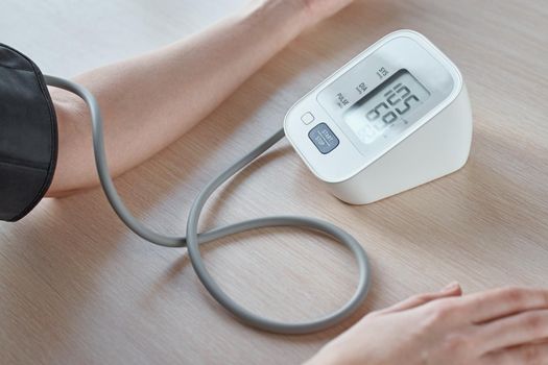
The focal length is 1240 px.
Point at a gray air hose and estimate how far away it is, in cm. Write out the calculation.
Position in the image: (227, 229)
Opposite edges: (45, 76), (352, 311)
Apparent size = sqrt((352 - 45)^2 + (311 - 76)^2) = 387 px
Physical size: about 24.9 cm
Distance = focal length * physical size / apparent size = 1240 * 24.9 / 387 = 79.8 cm
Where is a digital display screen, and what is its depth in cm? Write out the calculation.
Position in the image: (386, 107)
Opposite edges: (353, 131), (420, 82)
Apparent size = sqrt((420 - 353)^2 + (131 - 82)^2) = 83 px
Physical size: about 5.5 cm
Distance = focal length * physical size / apparent size = 1240 * 5.5 / 83 = 82.2 cm
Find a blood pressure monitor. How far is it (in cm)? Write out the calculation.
Position in the image: (384, 120)
Opposite edges: (305, 162), (461, 80)
Apparent size = sqrt((461 - 305)^2 + (162 - 80)^2) = 176 px
Physical size: about 11.6 cm
Distance = focal length * physical size / apparent size = 1240 * 11.6 / 176 = 81.7 cm
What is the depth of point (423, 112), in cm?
79.9
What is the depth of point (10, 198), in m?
0.804
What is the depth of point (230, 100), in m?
0.908
